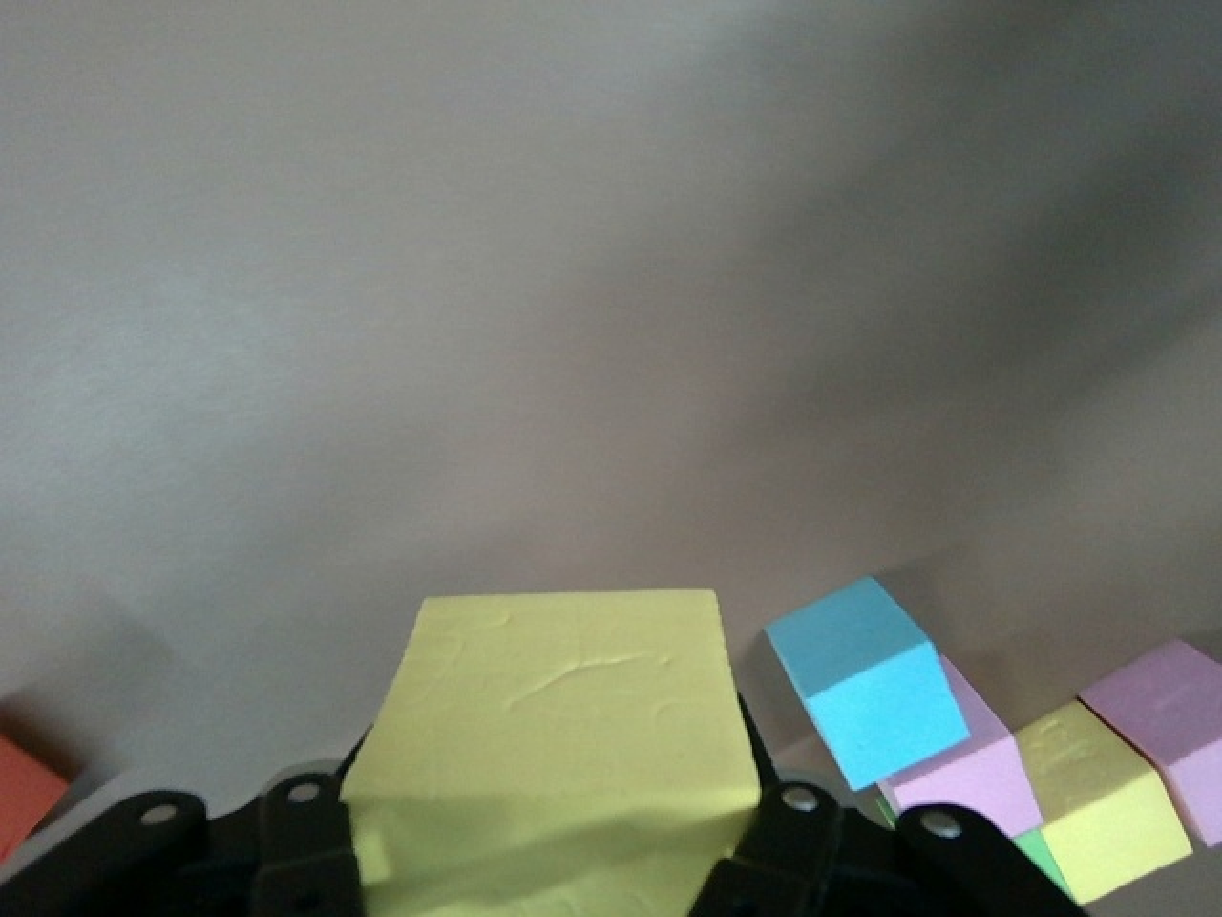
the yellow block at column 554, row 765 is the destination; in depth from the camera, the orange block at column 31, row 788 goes closer
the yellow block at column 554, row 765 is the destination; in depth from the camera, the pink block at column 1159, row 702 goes closer
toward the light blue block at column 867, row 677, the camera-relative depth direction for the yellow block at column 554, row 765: farther
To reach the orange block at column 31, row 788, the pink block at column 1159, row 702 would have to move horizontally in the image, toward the left.
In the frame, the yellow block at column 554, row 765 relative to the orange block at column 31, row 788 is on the right.
